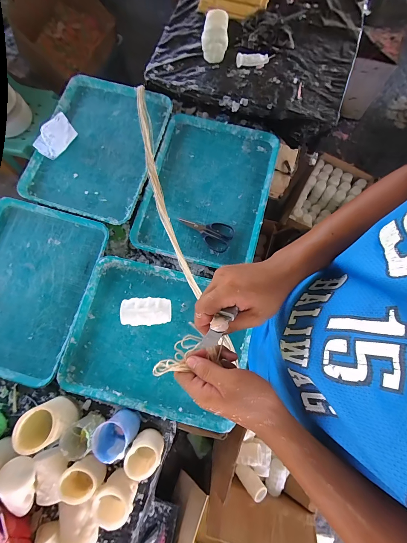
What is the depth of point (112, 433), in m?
0.525
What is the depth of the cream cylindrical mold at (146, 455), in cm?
55.6
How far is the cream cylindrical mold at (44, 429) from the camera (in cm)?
56.4
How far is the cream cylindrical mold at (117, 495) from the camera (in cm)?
53.1
